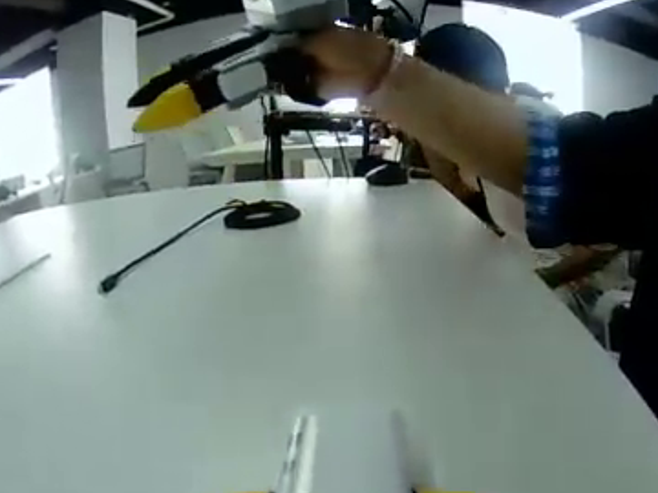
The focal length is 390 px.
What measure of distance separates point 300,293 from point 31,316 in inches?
9.40

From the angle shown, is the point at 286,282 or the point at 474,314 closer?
the point at 474,314

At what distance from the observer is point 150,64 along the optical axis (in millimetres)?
4738

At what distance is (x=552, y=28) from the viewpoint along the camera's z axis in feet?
13.021

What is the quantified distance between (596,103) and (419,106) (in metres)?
5.595

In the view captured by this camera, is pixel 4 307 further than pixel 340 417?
Yes

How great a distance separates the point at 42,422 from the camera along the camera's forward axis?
14.1cm

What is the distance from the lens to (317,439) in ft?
0.316

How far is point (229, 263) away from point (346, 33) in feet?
0.742

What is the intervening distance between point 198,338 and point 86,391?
7.6 cm

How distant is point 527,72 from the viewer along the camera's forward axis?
13.918 ft

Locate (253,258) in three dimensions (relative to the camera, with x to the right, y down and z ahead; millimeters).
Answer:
(-70, 10, 354)

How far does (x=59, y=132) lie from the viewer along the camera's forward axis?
13.886 ft

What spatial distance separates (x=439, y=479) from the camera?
11.6 cm

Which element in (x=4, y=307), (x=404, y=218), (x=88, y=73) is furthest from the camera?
(x=88, y=73)

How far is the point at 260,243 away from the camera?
396 mm

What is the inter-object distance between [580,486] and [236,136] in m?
3.939

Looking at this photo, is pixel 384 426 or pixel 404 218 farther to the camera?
pixel 404 218

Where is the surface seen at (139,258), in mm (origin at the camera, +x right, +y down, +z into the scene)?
(-196, 6, 368)

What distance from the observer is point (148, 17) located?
4236mm

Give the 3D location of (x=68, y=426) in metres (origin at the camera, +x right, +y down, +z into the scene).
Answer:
(-0.128, 0.080, 0.140)

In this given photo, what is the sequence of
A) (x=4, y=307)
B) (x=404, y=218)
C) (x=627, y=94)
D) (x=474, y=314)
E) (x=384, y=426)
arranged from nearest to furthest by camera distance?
(x=384, y=426) → (x=474, y=314) → (x=4, y=307) → (x=404, y=218) → (x=627, y=94)

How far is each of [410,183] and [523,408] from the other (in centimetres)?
63.8
